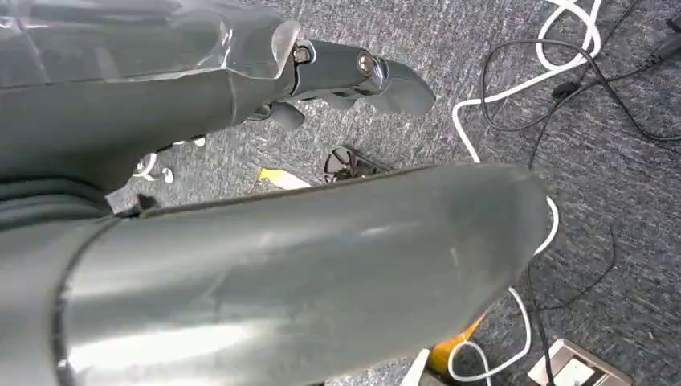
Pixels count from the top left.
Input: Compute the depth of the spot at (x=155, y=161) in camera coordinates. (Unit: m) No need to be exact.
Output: 1.10 m
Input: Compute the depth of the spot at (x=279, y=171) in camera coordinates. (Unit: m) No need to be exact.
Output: 0.88 m
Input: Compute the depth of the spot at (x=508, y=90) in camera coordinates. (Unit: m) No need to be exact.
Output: 0.56 m
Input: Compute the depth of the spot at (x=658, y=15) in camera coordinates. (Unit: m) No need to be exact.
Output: 0.45 m
